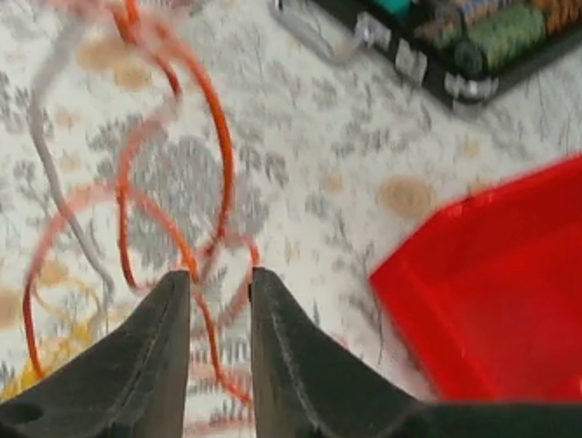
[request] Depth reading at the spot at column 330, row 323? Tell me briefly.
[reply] Looks like 43.5 cm.
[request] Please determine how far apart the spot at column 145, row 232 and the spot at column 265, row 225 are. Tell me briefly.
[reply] I'd say 8.3 cm.
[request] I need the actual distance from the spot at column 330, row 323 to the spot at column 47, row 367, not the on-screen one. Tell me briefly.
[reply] 17.5 cm or so.
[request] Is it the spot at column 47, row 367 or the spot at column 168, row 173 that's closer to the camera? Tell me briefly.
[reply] The spot at column 47, row 367 is in front.
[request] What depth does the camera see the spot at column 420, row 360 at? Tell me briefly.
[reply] Its depth is about 39.5 cm.
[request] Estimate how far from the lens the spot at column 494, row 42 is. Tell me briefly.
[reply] I'd estimate 52.8 cm.
